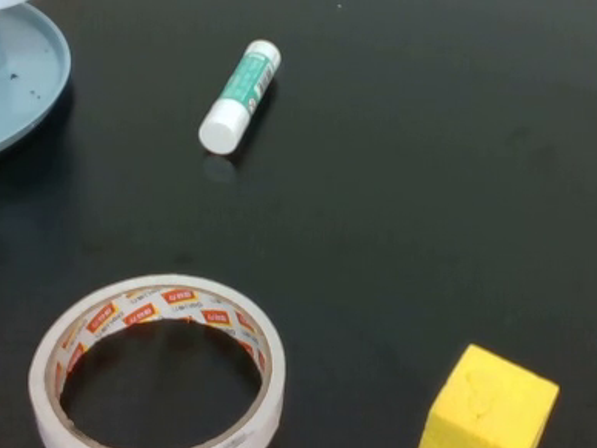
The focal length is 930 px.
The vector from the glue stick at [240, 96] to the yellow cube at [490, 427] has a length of 0.231 m.
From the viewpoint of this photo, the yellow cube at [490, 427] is 0.314 m away.
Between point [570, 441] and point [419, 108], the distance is 0.213 m.
